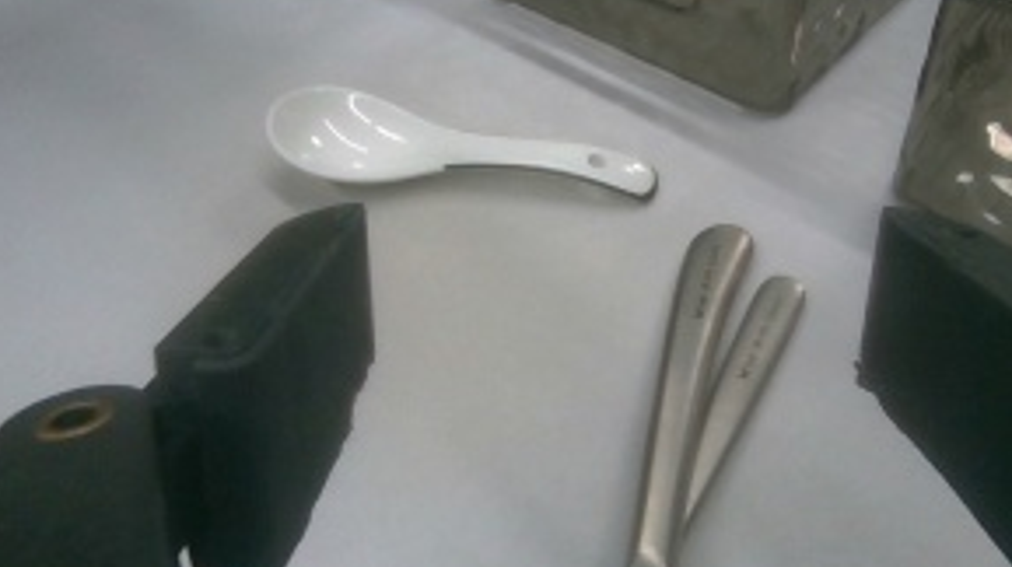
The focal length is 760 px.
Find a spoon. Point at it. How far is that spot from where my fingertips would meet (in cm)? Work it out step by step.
Where the fingertips would meet: at (608, 244), depth ≈ 11.2 cm
Spoon: at (344, 138), depth ≈ 27.4 cm
Forward = object depth − fingertip depth = 27.4 − 11.2 = 16.2 cm
Right of the fingertips ≈ -8.2 cm
Down from the fingertips ≈ -2.9 cm
Total distance = √(forward² + right² + down²) = √(16.2² + (-8.2)² + (-2.9)²) = 18.4 cm
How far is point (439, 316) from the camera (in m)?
0.227
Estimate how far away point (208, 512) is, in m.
0.068
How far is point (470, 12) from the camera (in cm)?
33.8
